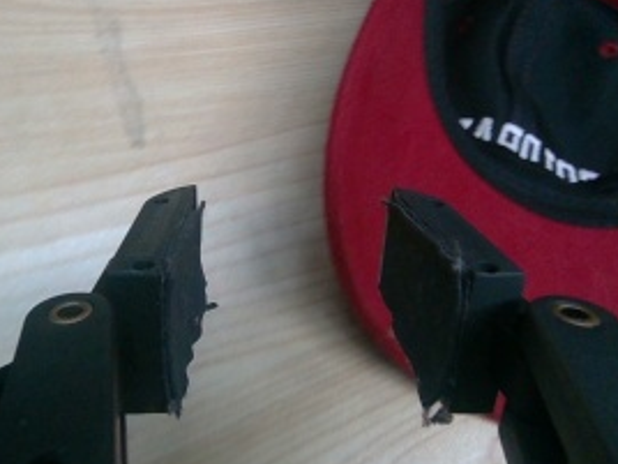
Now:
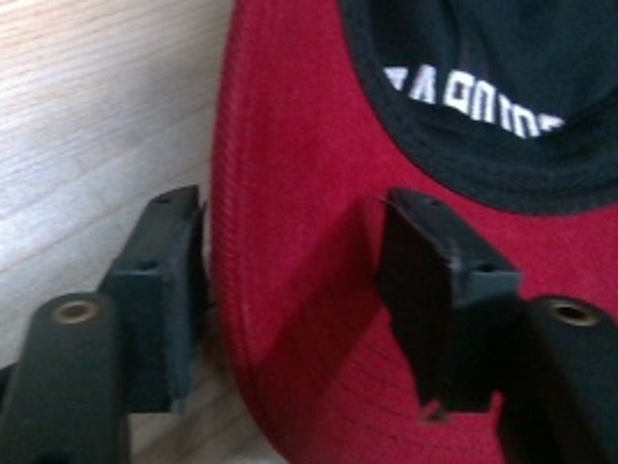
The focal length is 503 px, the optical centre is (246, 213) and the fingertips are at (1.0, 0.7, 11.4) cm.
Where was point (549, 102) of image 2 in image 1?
[589, 161]
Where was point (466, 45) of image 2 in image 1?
[519, 108]
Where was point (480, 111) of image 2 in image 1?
[527, 154]
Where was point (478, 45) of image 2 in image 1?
[529, 109]
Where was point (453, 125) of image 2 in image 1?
[502, 156]
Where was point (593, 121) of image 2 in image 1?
out of view
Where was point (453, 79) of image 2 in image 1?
[506, 128]
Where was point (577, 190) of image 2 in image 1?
[597, 213]
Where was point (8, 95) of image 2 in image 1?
[207, 94]
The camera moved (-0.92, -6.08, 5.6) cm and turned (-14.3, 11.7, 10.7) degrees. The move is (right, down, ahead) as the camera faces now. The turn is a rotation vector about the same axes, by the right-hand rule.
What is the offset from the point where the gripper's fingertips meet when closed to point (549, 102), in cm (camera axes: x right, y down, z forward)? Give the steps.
In image 1: (589, 161)
Lens distortion: small
Corrected for the turn = (589, 161) rotated by (14.3, -11.7, -10.7) degrees = (447, -12)
Disparity in y = -12 - 102 = -114 px
Pixels from centre = -12 - 213 = -225 px
Depth = (focal length * move down - pixels from centre * move ahead) / disparity = (503 * (-6.08) - (-225) * 5.6) / (-114) = (-3058.24 - (-1260)) / (-114) = -1798.24 / (-114) = 15.8 cm
Right of the camera = (x - centre x) * depth / focal length = (549 - 246) * 15.8 / 503 = 9.5 cm
Down from the camera = (y - centre y) * depth / focal length = (102 - 213) * 15.8 / 503 = -3.5 cm
From the fingertips = (right, down, depth) - fingertips = (9.5, -3.5, 15.8) - (1.0, 0.7, 11.4) = (8.5, -4.2, 4.4) cm
Would closing now pinch that exact spot? no
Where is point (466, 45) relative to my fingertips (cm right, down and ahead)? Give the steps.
In image 1: (519, 108)
Lens distortion: small
Corrected for the turn = (519, 108) rotated by (14.3, -11.7, -10.7) degrees = (382, -60)
Disparity in y = -60 - 45 = -105 px
Pixels from centre = -60 - 213 = -273 px
Depth = (focal length * move down - pixels from centre * move ahead) / disparity = (503 * (-6.08) - (-273) * 5.6) / (-105) = (-3058.24 - (-1528.8)) / (-105) = -1529.44 / (-105) = 14.6 cm
Right of the camera = (x - centre x) * depth / focal length = (466 - 246) * 14.6 / 503 = 6.4 cm
Down from the camera = (y - centre y) * depth / focal length = (45 - 213) * 14.6 / 503 = -4.9 cm
From the fingertips = (right, down, depth) - fingertips = (6.4, -4.9, 14.6) - (1.0, 0.7, 11.4) = (5.4, -5.6, 3.2) cm
Would closing now pinch that exact spot? no
